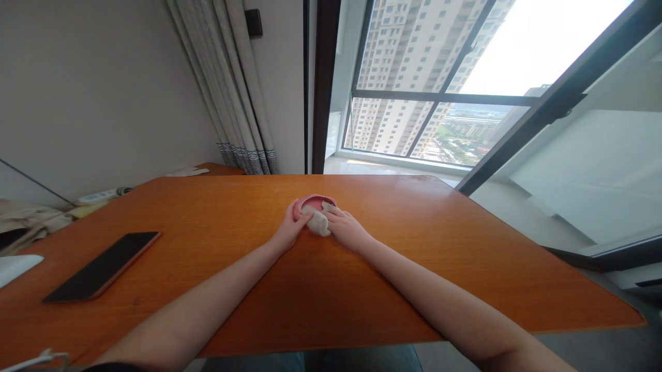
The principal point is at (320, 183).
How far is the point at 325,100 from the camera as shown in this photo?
87.1 cm

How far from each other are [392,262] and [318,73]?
1.053 meters

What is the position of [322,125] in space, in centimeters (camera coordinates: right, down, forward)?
(1.1, -47.9, 98.5)

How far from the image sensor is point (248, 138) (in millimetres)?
888

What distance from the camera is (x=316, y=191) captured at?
591 mm

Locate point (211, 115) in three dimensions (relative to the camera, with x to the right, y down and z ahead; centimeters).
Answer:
(-63.3, -52.4, 92.2)

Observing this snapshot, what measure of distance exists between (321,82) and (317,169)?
678 mm

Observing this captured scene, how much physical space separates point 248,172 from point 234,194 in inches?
23.97

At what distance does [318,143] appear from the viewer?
3.552 ft

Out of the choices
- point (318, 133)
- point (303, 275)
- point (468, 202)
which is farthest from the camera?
point (318, 133)

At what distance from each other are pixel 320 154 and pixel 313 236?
0.872 meters

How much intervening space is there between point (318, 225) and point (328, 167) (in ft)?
8.853

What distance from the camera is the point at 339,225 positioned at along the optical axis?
32.9 cm

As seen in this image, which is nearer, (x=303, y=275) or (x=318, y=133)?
(x=303, y=275)

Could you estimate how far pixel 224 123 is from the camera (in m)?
0.929

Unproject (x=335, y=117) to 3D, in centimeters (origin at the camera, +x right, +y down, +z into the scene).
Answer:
(20.7, -122.6, 222.2)

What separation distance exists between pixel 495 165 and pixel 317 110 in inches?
40.80

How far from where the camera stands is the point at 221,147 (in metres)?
1.115

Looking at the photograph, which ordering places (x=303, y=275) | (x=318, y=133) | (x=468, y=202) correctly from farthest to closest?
1. (x=318, y=133)
2. (x=468, y=202)
3. (x=303, y=275)

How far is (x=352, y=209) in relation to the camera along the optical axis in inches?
19.98

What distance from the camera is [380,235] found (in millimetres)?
416
